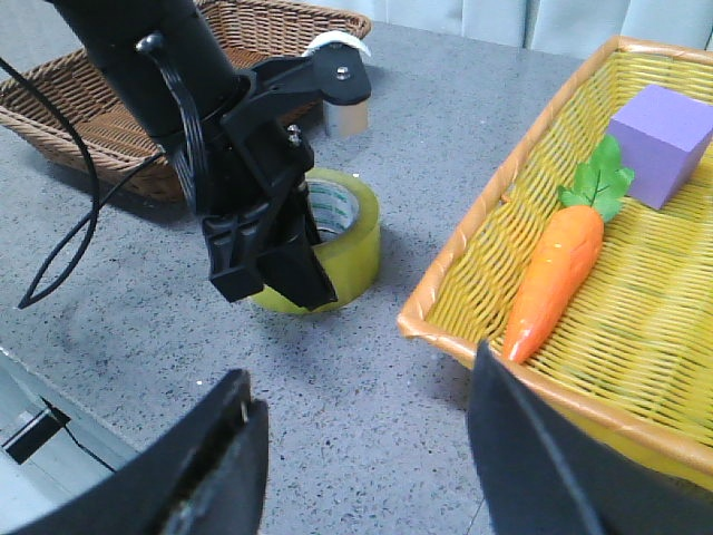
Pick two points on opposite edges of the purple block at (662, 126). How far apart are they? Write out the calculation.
Actual size ≈ 7.7 cm
Edges: (631, 185), (680, 93)
Size in pixels = √((680 - 631)² + (185 - 93)²) = 104 px
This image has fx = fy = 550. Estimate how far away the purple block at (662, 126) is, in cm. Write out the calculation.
Depth = focal length · actual size / size in pixels = 550 · 7.7 / 104 = 40.7 cm
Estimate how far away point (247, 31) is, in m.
0.690
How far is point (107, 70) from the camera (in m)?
0.257
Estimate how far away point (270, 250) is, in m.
0.294
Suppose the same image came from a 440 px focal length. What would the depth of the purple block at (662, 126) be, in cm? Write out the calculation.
Depth = focal length · actual size / size in pixels = 440 · 7.7 / 104 = 32.6 cm
